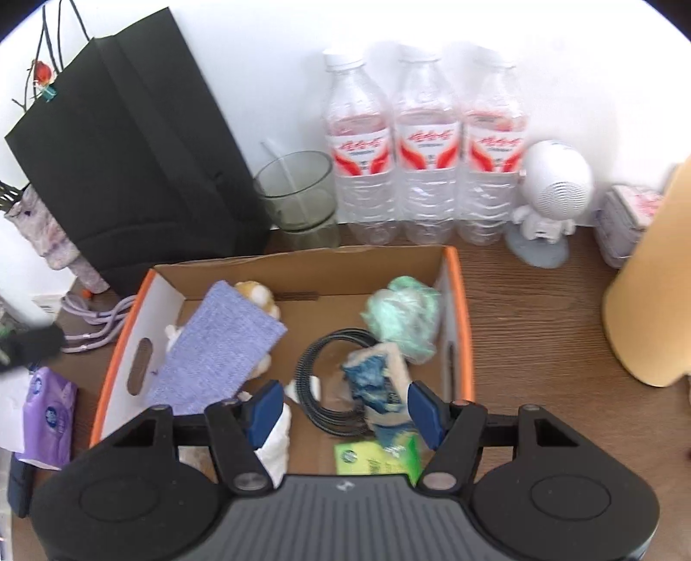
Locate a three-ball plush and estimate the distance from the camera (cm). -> I can't see the three-ball plush here.
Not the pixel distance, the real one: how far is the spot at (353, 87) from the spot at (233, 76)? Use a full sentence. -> Measured in 3D, the distance from the spot at (353, 87) to the spot at (233, 76) is 12.7 centimetres.
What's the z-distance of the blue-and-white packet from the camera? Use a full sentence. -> The z-distance from the camera to the blue-and-white packet is 23.0 centimetres.
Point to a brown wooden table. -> (539, 327)
